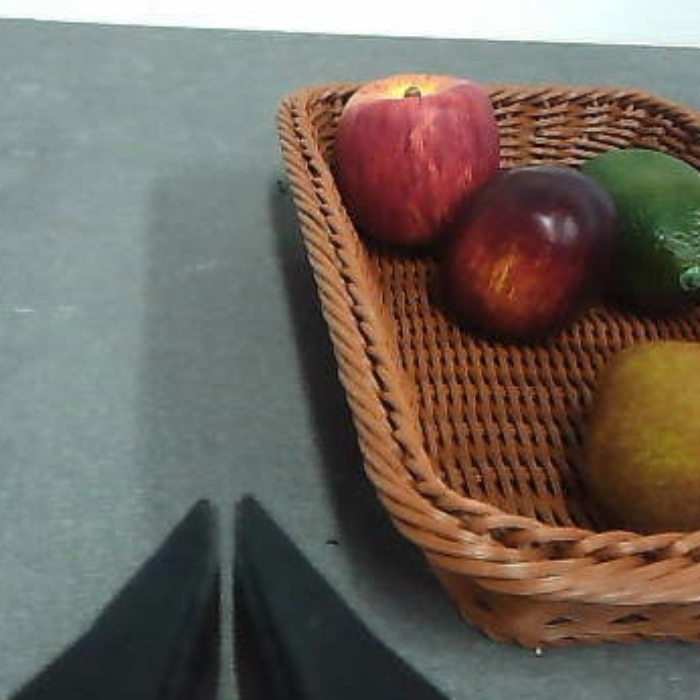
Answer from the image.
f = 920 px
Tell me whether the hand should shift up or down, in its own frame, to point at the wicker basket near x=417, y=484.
down
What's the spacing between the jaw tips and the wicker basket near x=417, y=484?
9.6 centimeters
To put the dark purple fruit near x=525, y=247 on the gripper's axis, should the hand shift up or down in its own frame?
down
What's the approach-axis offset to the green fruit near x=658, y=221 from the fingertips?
22.9 centimeters
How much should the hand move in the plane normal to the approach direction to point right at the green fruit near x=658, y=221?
16.0 centimeters right, then 2.1 centimeters down
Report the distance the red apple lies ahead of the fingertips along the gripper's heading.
25.8 centimeters
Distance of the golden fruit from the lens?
24.2 centimeters
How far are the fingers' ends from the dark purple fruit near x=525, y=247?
22.8 centimeters
